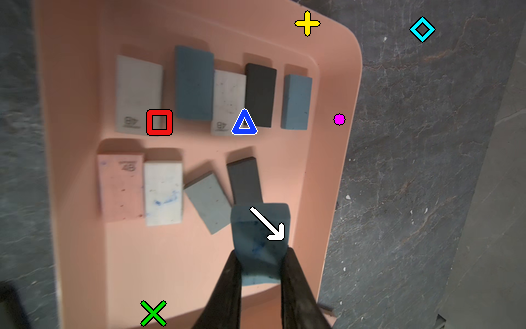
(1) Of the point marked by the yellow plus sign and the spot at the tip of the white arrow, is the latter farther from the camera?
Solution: No
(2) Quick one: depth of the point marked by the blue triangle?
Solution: Approximately 145 millimeters
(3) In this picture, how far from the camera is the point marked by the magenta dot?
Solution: Approximately 157 millimeters
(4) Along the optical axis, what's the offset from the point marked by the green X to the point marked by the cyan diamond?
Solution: Approximately 68 millimeters
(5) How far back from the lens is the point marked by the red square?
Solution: Approximately 122 millimeters
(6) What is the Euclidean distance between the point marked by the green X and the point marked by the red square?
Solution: Approximately 151 millimeters
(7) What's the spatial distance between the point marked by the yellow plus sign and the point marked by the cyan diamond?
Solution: Approximately 202 millimeters
